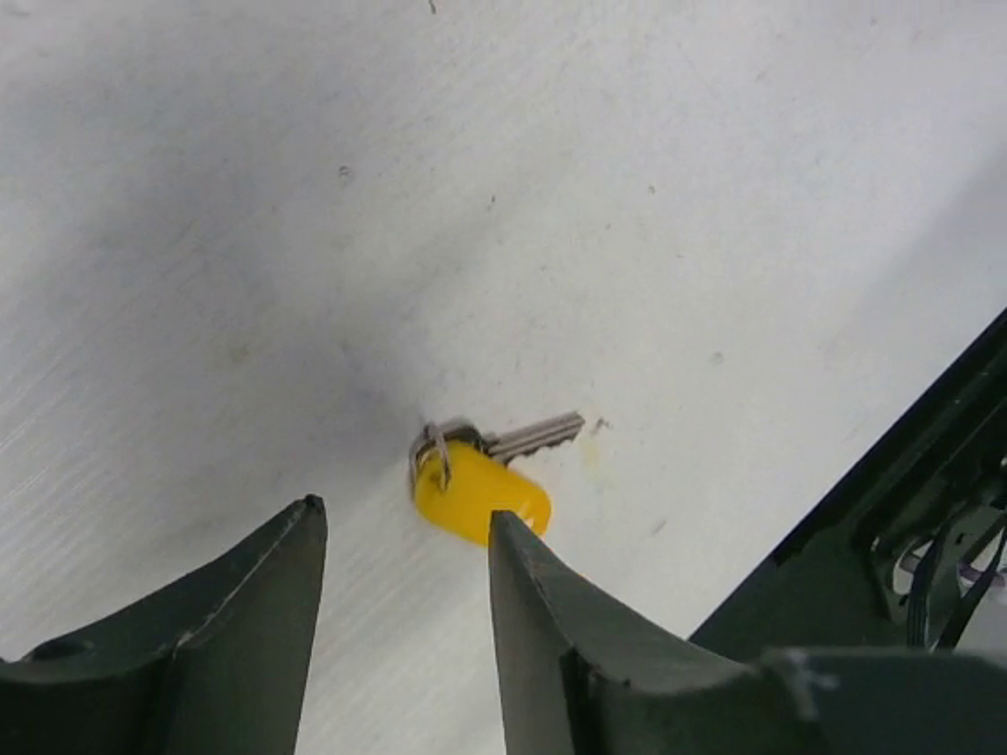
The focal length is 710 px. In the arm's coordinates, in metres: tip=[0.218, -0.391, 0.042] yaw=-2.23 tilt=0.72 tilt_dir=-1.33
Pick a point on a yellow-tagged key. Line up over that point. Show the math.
Yellow-tagged key: at (463, 482)
Going straight down, the gripper lands at: (352, 475)
Gap right in the image ≈ 0.028 m
Gap up in the image ≈ -0.006 m
Image right, in the arm's axes = (cos(yaw), sin(yaw)) = (cos(-2.23), sin(-2.23)) = (-0.612, -0.790)
Image up, in the arm's axes = (-sin(yaw), cos(yaw)) = (0.790, -0.612)
Move = gap right × image right + gap up × image up = 0.028 × (-0.612, -0.790) + (-0.006) × (0.790, -0.612) = (-0.022, -0.018) m
Target = tip + move = (0.218, -0.391) + (-0.022, -0.018) = (0.196, -0.409) m
Distance to move = √((-0.022)² + (-0.018)²) = 0.028 m
Already lined up (within 0.02 m)? 0.028 ≥ 0.02, so no
